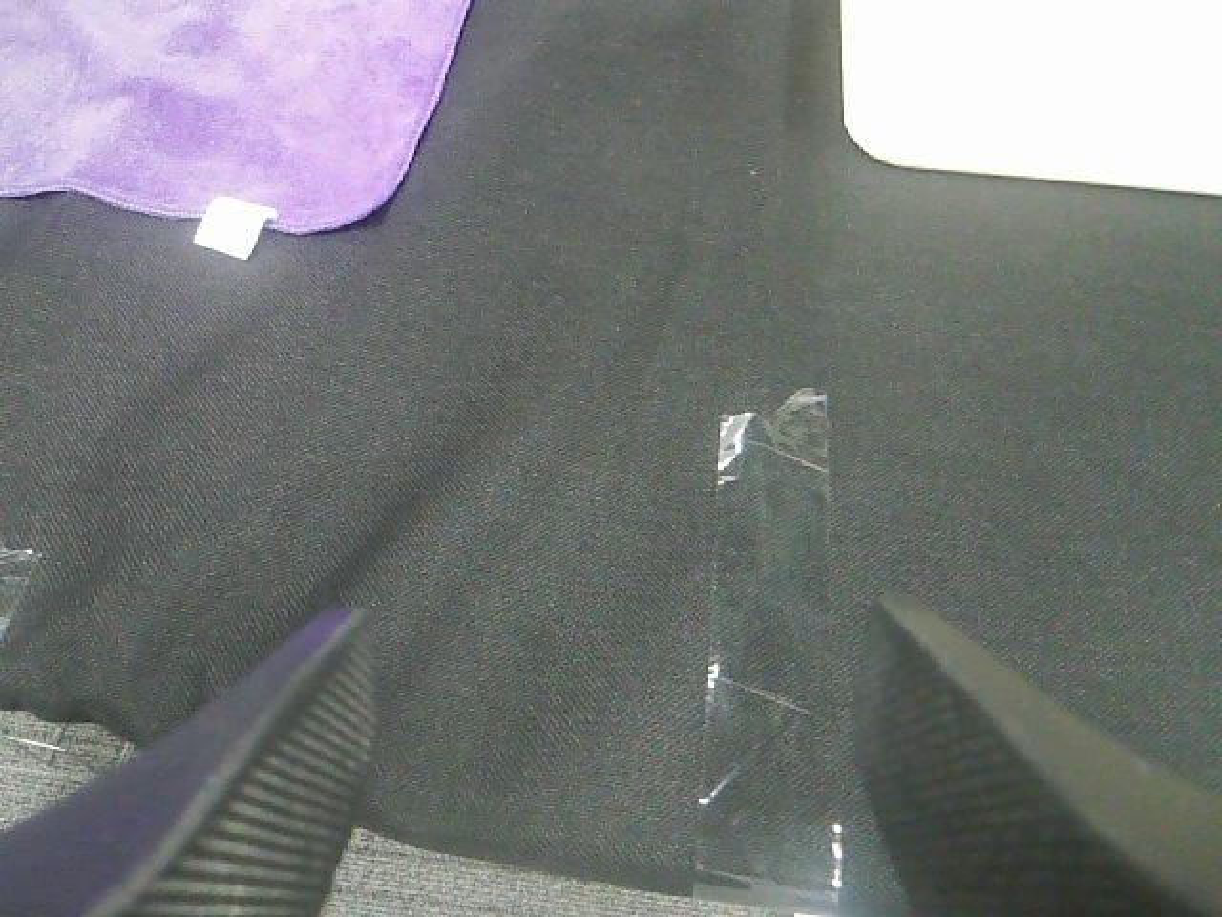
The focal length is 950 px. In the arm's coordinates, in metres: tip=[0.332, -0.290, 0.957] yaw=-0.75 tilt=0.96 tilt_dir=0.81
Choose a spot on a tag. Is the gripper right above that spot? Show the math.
Tag: pixel (235, 226)
Spot straight below the gripper: (589, 916)
Offset right in the picture ~ -0.167 m
Offset up in the picture ~ 0.290 m
Picture right, in the arm's axes = (cos(yaw), sin(yaw)) = (cos(-0.75), sin(-0.75)) = (0.732, -0.682)
Picture up, in the arm's axes = (-sin(yaw), cos(yaw)) = (0.682, 0.732)
Move = offset right * picture right + offset up * picture up = -0.167 * (0.732, -0.682) + 0.290 * (0.682, 0.732) = (0.076, 0.326) m
New position = tip + move = (0.332, -0.290) + (0.076, 0.326) = (0.408, 0.036) m
Distance to move = sqrt(0.076**2 + 0.326**2) = 0.335 m
Lined up (within 0.02 m)? 0.335 >= 0.02, so no
